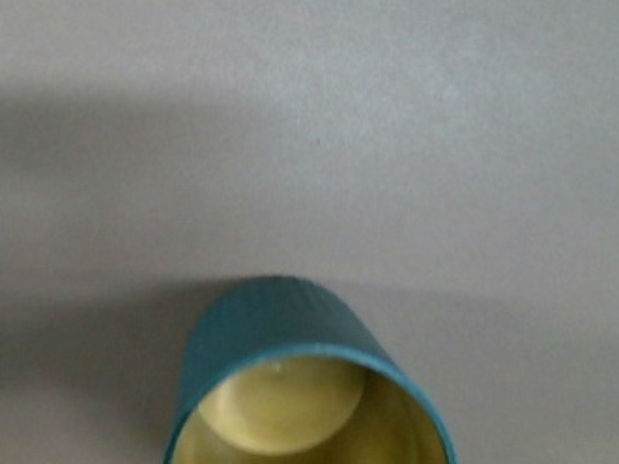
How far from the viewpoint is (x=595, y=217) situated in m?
0.306

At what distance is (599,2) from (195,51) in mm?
155

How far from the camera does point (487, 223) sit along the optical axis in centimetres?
30.0

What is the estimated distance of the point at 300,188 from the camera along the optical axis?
0.287 meters

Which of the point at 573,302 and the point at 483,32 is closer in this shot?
the point at 483,32

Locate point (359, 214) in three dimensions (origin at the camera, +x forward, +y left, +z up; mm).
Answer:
(292, -19, 7)

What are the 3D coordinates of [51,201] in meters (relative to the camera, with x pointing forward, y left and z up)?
(0.275, 0.101, 0.012)

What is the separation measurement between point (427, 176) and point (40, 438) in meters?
0.192

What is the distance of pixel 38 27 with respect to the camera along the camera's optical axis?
0.861 feet

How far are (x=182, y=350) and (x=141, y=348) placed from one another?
0.055 feet

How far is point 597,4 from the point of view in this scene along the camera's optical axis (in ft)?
0.953

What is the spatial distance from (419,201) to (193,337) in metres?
0.104

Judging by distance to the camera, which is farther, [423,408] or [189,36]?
[189,36]

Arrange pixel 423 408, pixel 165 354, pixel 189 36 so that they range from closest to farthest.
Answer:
pixel 423 408 < pixel 189 36 < pixel 165 354

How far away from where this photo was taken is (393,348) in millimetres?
305

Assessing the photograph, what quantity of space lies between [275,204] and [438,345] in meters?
0.089

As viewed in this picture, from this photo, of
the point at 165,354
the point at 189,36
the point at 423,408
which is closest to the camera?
the point at 423,408

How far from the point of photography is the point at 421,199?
295 mm

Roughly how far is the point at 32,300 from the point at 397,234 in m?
0.149

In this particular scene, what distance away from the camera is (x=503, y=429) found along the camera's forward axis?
0.317 metres

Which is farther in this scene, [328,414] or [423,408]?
[328,414]

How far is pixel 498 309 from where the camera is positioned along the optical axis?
12.10 inches

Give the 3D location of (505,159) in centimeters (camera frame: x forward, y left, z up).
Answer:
(29.6, -7.6, 2.8)
